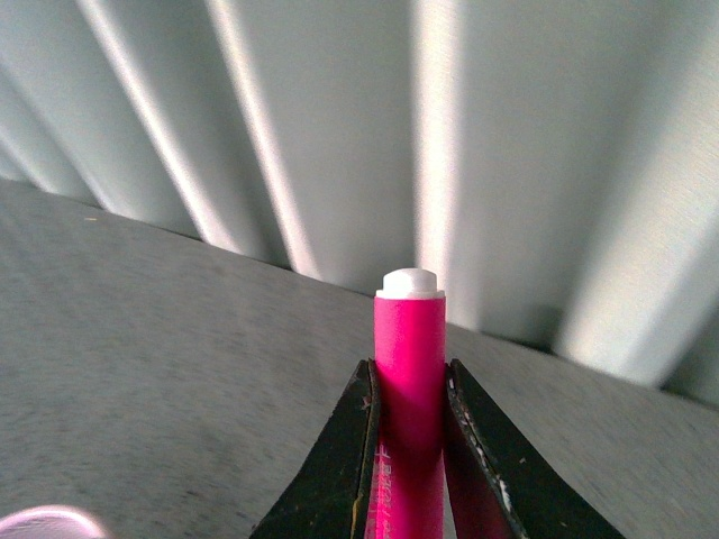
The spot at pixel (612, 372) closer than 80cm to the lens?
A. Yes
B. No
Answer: A.
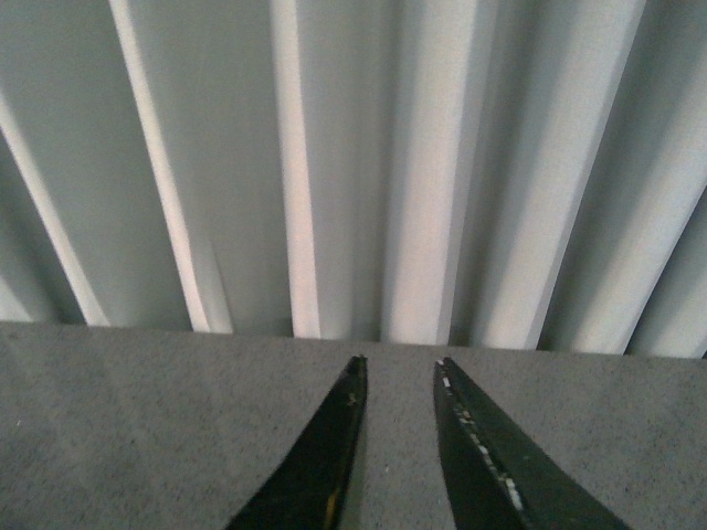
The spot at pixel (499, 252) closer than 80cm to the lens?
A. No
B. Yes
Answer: B.
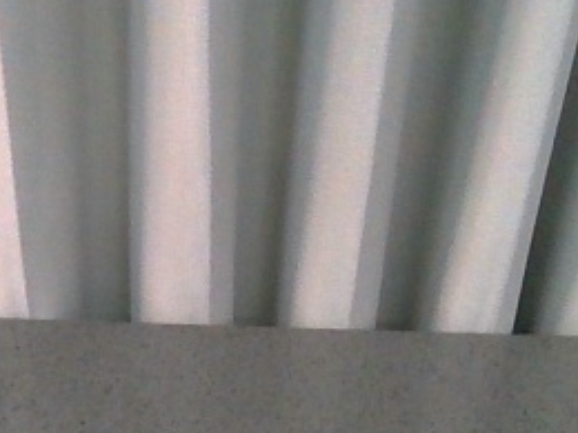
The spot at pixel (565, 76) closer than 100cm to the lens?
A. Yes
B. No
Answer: A.
